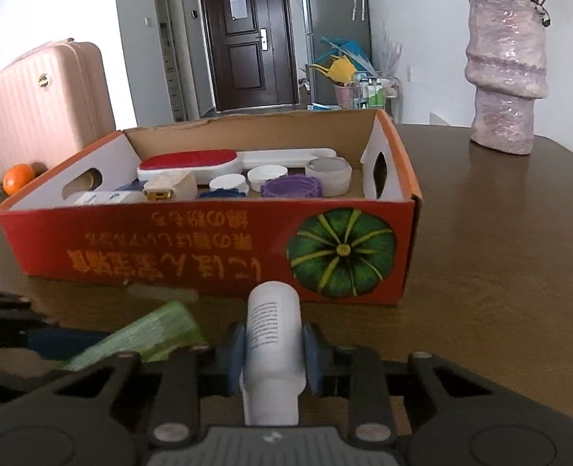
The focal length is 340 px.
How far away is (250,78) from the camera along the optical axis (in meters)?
4.409

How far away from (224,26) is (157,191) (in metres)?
4.704

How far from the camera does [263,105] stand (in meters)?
4.611

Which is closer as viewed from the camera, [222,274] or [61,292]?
[222,274]

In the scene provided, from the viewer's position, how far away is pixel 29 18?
1.965 m

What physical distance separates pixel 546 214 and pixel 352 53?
233.6 centimetres

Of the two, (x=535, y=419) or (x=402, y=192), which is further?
(x=402, y=192)

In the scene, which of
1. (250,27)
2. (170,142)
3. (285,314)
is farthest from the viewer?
(250,27)

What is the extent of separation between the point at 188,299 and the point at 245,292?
0.039 meters

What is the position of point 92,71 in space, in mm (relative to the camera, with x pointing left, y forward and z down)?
(347, 500, -298)

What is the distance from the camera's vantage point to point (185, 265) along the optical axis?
20.5 centimetres

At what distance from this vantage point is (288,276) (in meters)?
0.195

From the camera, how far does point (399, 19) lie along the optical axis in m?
1.623

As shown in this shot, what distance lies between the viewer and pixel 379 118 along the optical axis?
1.059 feet

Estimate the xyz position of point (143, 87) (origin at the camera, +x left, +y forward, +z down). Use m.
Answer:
(1.255, 2.677, -1.312)

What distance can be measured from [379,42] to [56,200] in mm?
2609

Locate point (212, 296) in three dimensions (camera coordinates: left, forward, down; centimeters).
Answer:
(4.8, 21.7, 4.1)

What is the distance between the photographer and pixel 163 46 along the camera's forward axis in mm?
3096

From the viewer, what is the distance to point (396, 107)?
1886 mm

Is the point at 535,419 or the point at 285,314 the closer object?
the point at 535,419

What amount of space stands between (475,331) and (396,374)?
0.391ft

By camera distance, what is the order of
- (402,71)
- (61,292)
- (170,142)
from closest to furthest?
(61,292), (170,142), (402,71)

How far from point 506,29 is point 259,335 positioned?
0.493m
